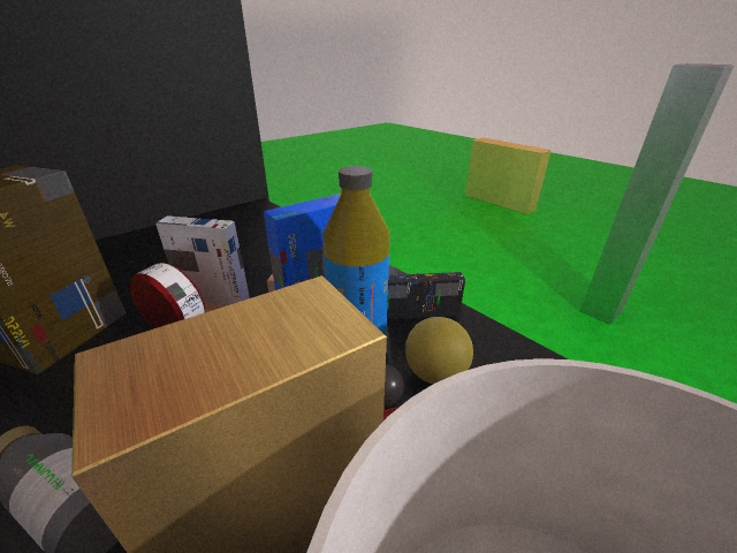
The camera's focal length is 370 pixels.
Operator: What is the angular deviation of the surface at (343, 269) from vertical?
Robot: 0 deg
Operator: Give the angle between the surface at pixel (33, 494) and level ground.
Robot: 29 deg
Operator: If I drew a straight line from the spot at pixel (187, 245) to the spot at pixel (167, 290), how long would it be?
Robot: 0.07 m
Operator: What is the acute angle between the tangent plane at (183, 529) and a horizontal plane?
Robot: 90 deg
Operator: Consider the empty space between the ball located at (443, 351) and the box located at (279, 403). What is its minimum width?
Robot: 0.10 m
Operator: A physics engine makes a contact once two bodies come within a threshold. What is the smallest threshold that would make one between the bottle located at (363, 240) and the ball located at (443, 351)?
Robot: 0.03 m
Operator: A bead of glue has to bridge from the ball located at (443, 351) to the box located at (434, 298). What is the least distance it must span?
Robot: 0.06 m
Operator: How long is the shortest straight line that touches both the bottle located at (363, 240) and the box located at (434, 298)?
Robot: 0.02 m
